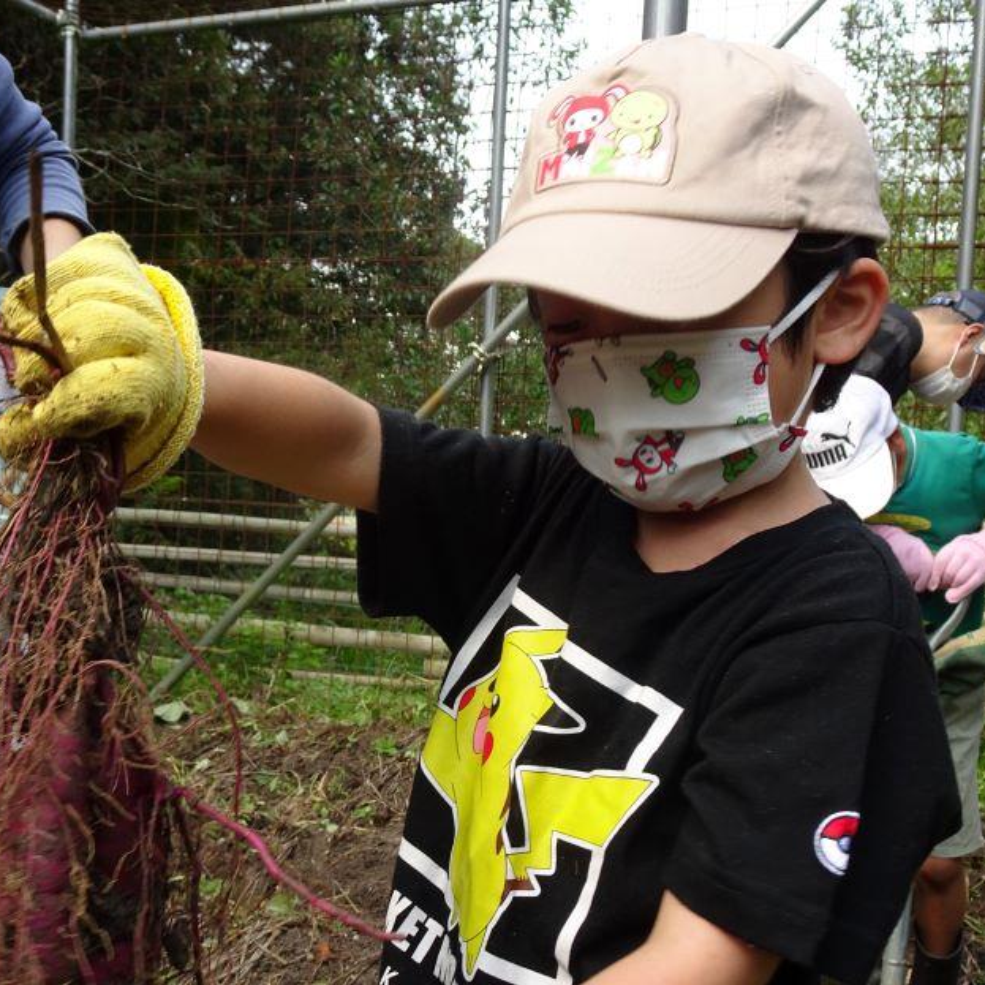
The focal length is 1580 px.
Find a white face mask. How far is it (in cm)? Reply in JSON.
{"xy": [677, 413], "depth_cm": 72.3}
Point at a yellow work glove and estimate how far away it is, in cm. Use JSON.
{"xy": [106, 358], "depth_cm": 68.6}
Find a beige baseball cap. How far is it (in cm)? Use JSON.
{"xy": [675, 181], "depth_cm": 69.5}
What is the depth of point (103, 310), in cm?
68.8
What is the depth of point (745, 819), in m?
0.66
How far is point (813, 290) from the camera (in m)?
0.72
